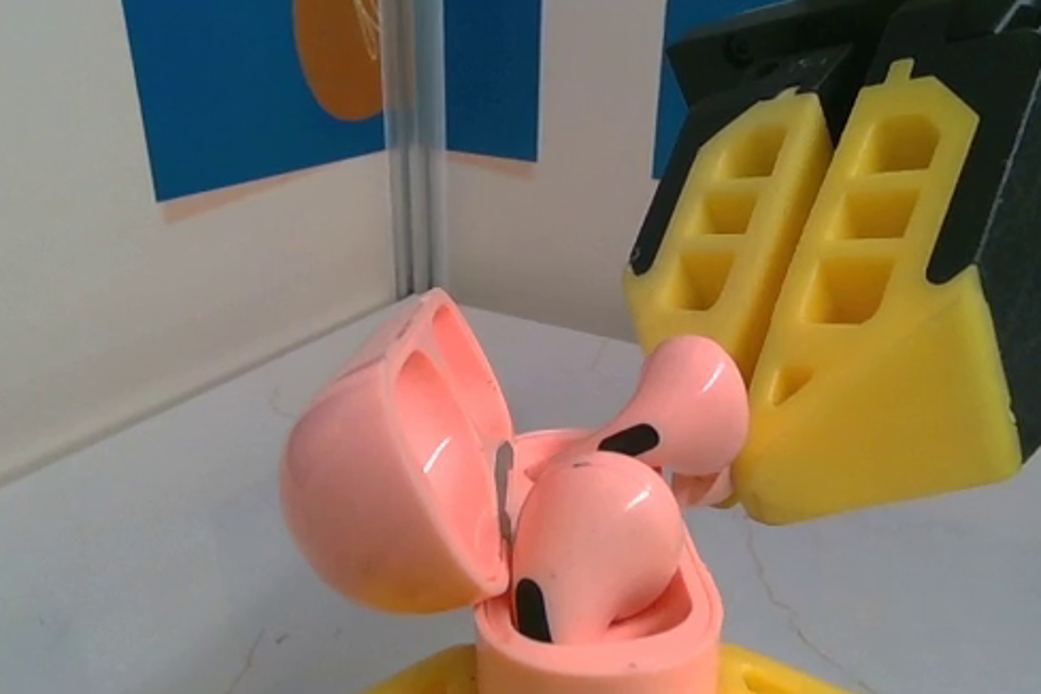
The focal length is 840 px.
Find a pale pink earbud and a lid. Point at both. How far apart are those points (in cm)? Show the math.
Pale pink earbud: pixel (601, 526), depth ≈ 6.8 cm
Lid: pixel (394, 477), depth ≈ 6.0 cm
Offset in the image plane ≈ 1.6 cm
Depth offset = 6.8 − 6.0 = 0.8 cm
Straight-line distance = √(offset in the image plane² + depth offset²) = √(1.6² + 0.8²) = 1.8 cm
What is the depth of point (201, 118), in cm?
58.3
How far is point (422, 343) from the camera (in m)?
0.079
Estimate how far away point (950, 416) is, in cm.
10.7
